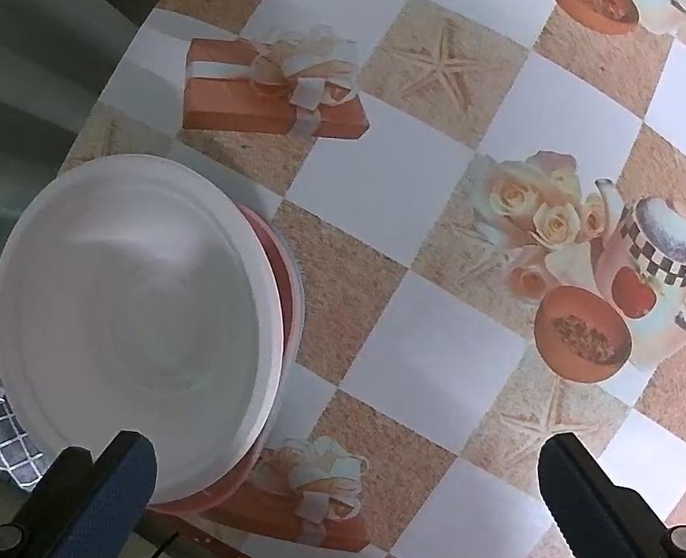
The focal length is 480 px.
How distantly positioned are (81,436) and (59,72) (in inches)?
19.90

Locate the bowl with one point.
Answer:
[138,328]

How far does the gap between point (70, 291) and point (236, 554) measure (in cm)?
16.7

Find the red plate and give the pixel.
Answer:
(290,297)

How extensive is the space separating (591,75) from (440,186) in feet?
0.331

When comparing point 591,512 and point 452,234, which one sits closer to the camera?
point 591,512

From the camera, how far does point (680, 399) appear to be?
200 mm

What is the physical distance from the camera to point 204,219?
0.176 meters

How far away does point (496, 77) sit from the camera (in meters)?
0.212

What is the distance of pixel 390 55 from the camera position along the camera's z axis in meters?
0.219

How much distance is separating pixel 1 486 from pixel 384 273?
31.59 inches

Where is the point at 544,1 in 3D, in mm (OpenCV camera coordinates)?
(105, -146, 207)

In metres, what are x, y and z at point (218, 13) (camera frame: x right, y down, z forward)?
(-0.068, -0.145, 0.229)

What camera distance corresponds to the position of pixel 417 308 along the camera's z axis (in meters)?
0.220

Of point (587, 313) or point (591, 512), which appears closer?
point (591, 512)

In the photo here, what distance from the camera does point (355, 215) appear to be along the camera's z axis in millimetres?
223

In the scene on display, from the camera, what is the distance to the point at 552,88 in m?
0.209

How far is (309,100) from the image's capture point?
22.5 centimetres
